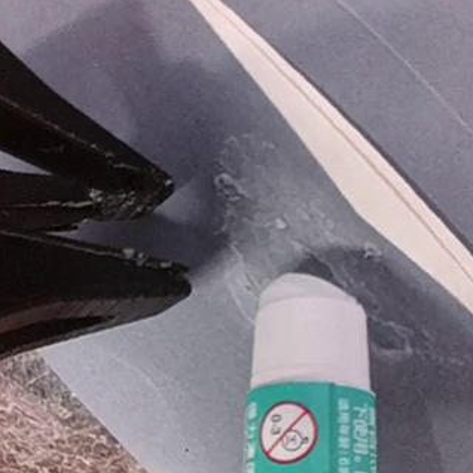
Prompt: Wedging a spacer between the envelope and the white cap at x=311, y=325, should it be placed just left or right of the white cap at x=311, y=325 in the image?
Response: right

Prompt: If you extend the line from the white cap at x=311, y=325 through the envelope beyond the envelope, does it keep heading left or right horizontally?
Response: right

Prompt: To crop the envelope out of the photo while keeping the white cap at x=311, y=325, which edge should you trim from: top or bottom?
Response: top

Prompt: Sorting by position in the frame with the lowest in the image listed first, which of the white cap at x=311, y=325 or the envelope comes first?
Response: the white cap

